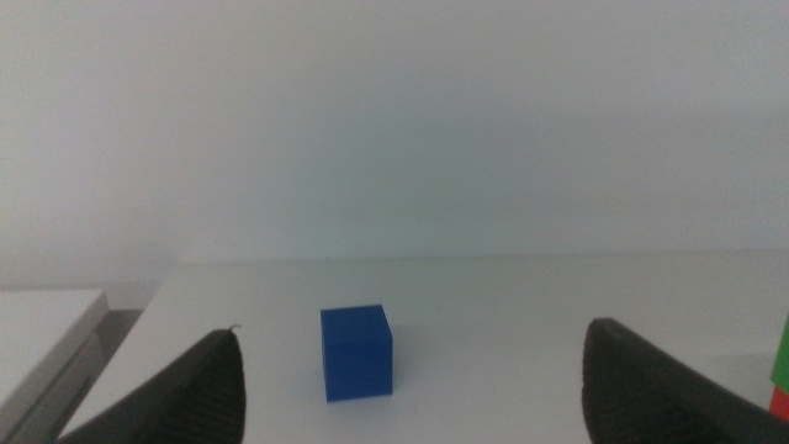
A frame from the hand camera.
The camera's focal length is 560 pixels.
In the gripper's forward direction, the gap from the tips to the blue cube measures 26.5 cm.
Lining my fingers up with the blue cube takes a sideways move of 3.4 cm left.
